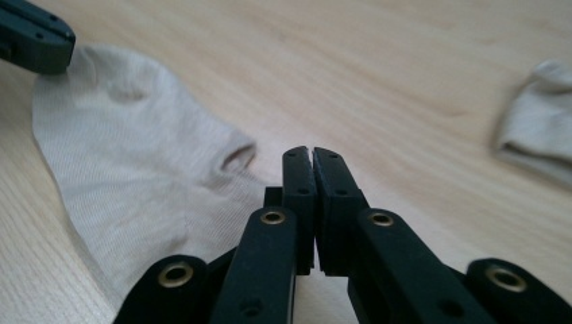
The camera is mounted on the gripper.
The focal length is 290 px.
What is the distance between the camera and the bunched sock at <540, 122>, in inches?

Roughly 6.1 inches

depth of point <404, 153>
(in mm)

Roughly 158 millimeters

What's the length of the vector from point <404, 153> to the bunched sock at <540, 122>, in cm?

Roughly 7.3 centimeters

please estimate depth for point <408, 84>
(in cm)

Roughly 19.3 centimeters

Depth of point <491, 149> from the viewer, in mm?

Roughly 163 millimeters

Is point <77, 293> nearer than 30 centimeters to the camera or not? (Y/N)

Y

